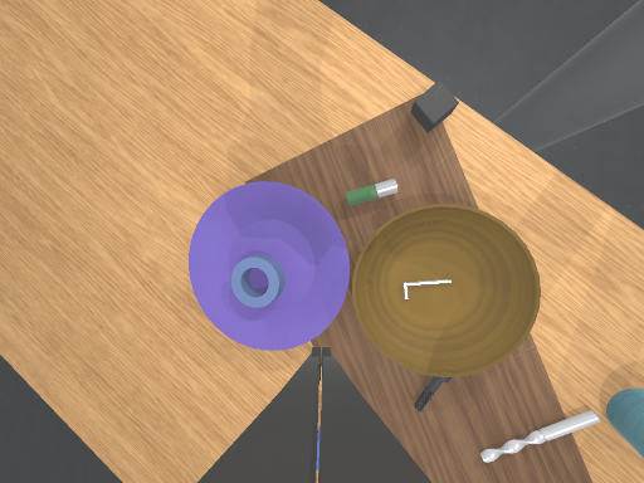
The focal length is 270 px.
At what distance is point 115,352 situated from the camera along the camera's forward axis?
362mm

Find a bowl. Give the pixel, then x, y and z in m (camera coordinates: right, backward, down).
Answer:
(455,310), at (0.133, -0.268, 0.068)

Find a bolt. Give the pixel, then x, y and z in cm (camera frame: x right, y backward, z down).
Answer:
(429, 391), at (10.8, -27.0, 15.1)

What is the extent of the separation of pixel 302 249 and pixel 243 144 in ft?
0.452

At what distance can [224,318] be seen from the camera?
304 millimetres

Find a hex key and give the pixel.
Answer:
(421, 283)

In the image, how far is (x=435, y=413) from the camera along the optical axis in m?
0.283

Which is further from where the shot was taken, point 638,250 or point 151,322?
point 151,322

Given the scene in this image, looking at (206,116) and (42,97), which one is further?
(42,97)

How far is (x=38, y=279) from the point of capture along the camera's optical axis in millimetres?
378

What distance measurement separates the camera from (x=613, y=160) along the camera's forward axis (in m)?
0.931

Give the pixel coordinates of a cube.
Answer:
(434, 106)

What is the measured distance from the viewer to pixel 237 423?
334mm

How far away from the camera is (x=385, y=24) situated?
1.038 meters

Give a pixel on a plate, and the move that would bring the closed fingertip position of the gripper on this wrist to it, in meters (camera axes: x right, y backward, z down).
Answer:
[283,239], offset (-0.042, -0.141, -0.068)

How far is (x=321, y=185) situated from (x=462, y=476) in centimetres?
34.0

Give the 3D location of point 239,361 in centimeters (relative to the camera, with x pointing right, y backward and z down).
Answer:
(-10.0, -32.7, 14.6)

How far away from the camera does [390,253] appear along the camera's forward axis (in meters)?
0.270

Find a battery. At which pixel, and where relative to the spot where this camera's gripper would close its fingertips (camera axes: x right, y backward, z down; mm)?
(371, 191), offset (49, -109, -115)

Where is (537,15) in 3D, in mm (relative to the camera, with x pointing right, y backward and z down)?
(754, -942, -789)

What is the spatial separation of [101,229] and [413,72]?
16.37 inches

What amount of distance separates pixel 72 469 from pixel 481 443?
228.8cm

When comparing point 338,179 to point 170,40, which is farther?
point 170,40
